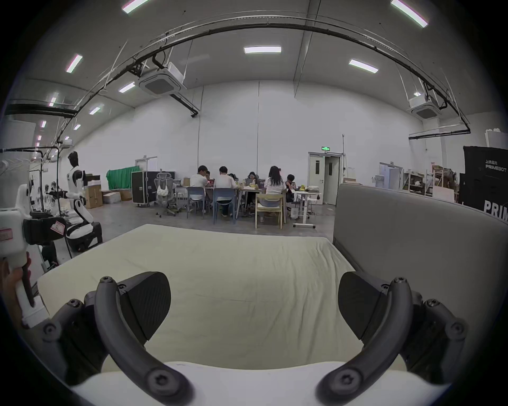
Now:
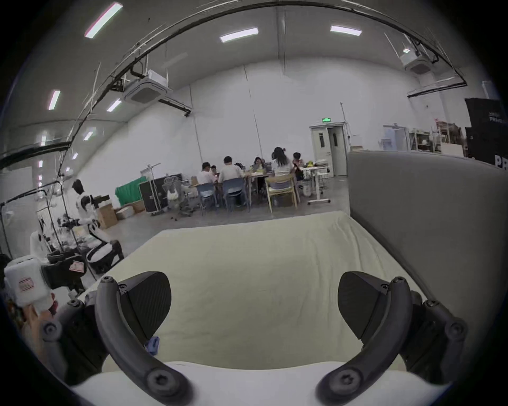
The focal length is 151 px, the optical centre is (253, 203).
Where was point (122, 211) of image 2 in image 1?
[109, 195]
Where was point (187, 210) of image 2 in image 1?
[173, 209]
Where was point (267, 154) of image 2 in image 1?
[263, 171]
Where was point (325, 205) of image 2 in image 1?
[309, 230]
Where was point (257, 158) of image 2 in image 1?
[251, 173]
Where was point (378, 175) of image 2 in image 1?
[365, 209]
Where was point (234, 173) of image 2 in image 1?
[227, 183]
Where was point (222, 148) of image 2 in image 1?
[220, 156]
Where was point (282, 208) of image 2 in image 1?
[267, 226]
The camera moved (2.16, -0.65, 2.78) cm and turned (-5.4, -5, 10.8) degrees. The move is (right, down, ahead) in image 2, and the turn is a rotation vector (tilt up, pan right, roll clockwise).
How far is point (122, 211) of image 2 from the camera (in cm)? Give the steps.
In image 1: (109, 195)
Lens distortion: too large to triangulate
Estimated depth ≈ 535.1 cm
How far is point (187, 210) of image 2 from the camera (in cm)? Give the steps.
In image 1: (173, 209)
Lens distortion: too large to triangulate
Estimated depth ≈ 421.3 cm
